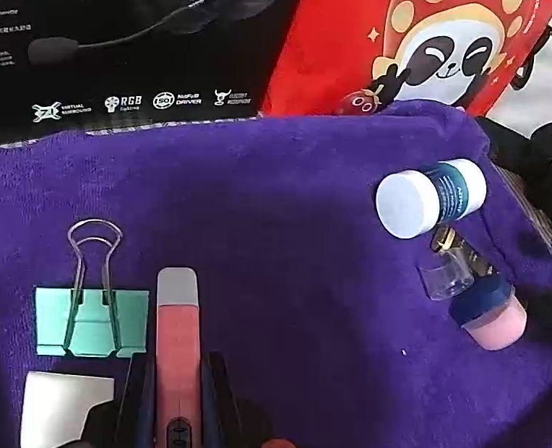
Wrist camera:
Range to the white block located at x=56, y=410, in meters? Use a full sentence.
The white block located at x=56, y=410 sits 0.11 meters from the camera.
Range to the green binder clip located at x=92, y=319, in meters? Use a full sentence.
The green binder clip located at x=92, y=319 sits 0.14 meters from the camera.
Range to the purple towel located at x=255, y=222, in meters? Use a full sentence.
The purple towel located at x=255, y=222 sits 0.21 meters from the camera.
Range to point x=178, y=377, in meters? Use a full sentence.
Point x=178, y=377 sits 0.11 meters from the camera.
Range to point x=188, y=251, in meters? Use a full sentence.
Point x=188, y=251 sits 0.19 meters from the camera.
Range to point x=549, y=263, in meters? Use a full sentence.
Point x=549, y=263 sits 0.25 meters from the camera.
